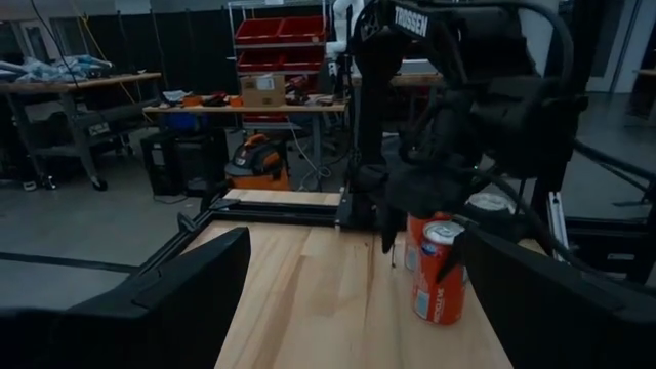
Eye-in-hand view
the spot at (128,270) z-depth (metres): 2.11
depth to the spot at (322,117) (metres): 3.29
d_depth(the spot at (82,255), the spot at (207,252)) (metres): 2.19
the spot at (172,204) vs the spot at (380,19) nearer camera: spot at (380,19)
camera depth of the spot at (87,189) (metres): 3.37
real distance the spot at (207,252) to the spot at (172,204) (metres): 3.22
straight-line distance the spot at (82,255) to the spot at (87,189) (metres): 1.41
